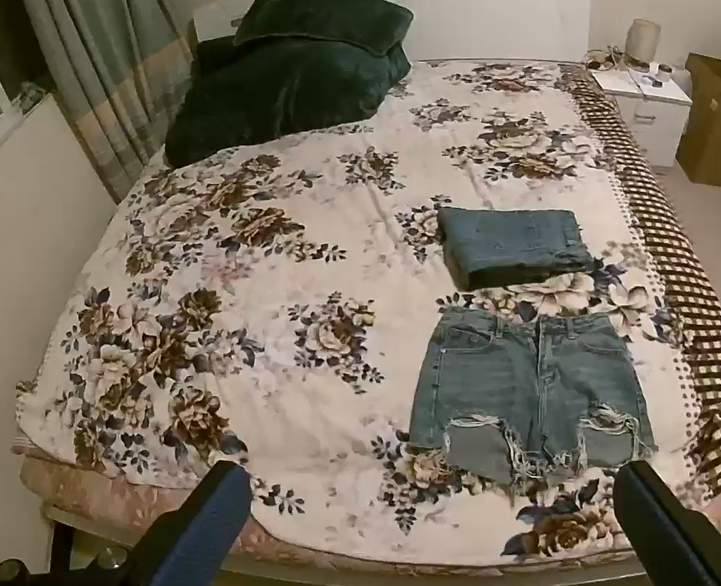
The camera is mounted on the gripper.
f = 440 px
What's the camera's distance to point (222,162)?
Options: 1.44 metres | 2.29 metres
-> 1.44 metres
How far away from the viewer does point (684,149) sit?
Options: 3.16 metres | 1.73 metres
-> 1.73 metres
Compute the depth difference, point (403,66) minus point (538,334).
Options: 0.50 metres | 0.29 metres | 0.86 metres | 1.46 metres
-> 0.86 metres
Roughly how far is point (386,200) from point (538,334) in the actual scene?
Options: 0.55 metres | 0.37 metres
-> 0.55 metres
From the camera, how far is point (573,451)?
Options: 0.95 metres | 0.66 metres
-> 0.66 metres
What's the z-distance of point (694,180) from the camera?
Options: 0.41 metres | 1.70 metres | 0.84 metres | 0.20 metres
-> 1.70 metres
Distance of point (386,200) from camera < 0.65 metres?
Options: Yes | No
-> No
